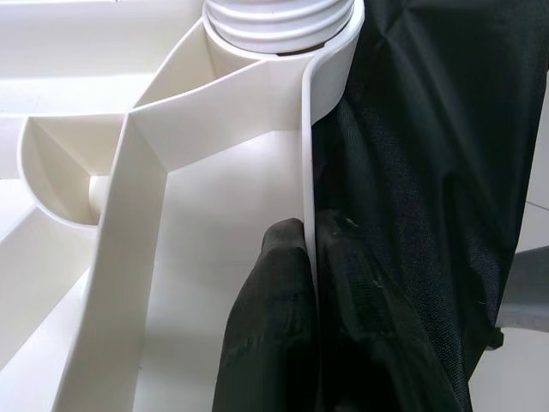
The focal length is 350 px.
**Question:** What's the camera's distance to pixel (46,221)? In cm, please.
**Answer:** Close to 12.8 centimetres.

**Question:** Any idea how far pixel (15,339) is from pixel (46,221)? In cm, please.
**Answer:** Roughly 4.4 centimetres in a straight line.

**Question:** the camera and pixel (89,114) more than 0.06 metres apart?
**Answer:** Yes.

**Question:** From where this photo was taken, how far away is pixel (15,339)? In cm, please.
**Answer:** Roughly 12.4 centimetres from the viewpoint.

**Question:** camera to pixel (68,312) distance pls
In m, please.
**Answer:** Pixel (68,312) sits about 0.133 metres away.

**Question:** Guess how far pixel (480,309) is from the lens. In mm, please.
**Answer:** About 111 millimetres.

